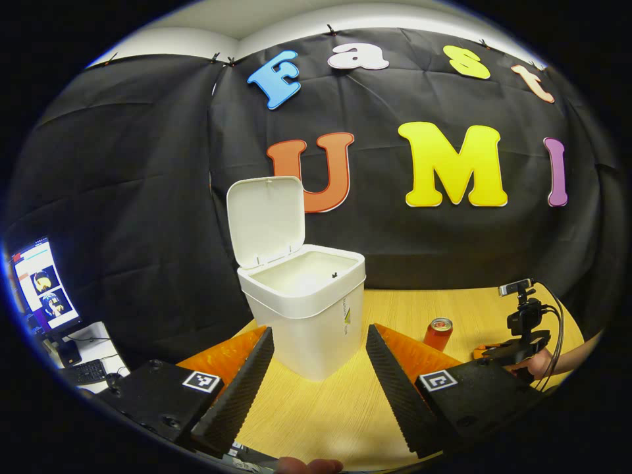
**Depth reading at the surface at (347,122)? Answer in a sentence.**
That's 23.7 inches.

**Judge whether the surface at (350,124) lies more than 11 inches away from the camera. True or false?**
True

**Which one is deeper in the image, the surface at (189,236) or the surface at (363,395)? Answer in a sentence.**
The surface at (189,236) is more distant.

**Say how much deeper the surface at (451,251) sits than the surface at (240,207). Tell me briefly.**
Roughly 8.3 inches farther from the camera.

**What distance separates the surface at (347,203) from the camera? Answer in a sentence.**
The depth is 26.3 inches.

